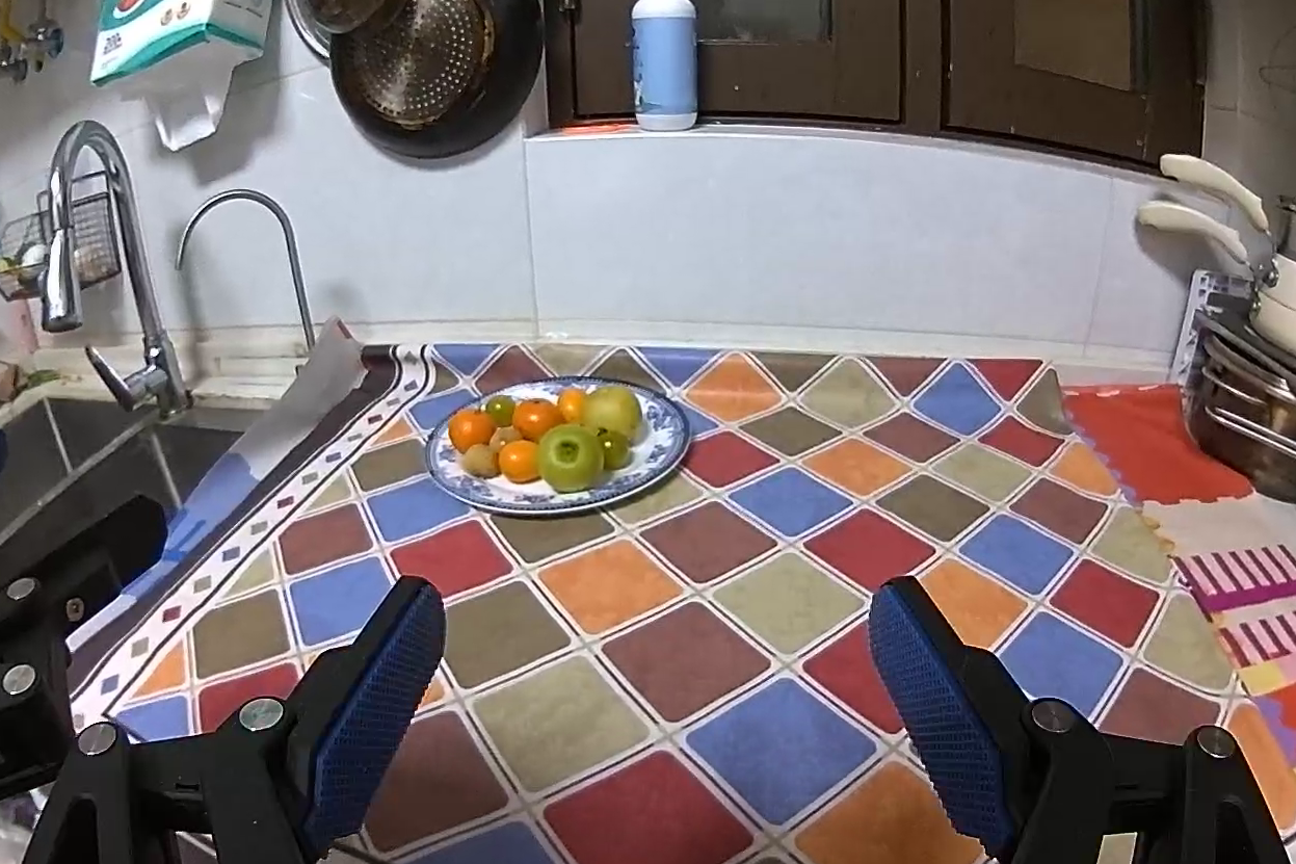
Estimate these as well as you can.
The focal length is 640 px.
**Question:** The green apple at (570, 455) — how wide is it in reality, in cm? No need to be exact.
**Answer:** Approximately 5 cm.

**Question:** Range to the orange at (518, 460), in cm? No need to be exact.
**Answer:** Around 47 cm.

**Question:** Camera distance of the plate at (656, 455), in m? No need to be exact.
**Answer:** About 0.50 m.

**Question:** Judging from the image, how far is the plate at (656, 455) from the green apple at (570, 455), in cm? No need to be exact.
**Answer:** Around 8 cm, point to point.

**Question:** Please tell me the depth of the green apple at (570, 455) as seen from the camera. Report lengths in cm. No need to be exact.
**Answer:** Depth: 45 cm.

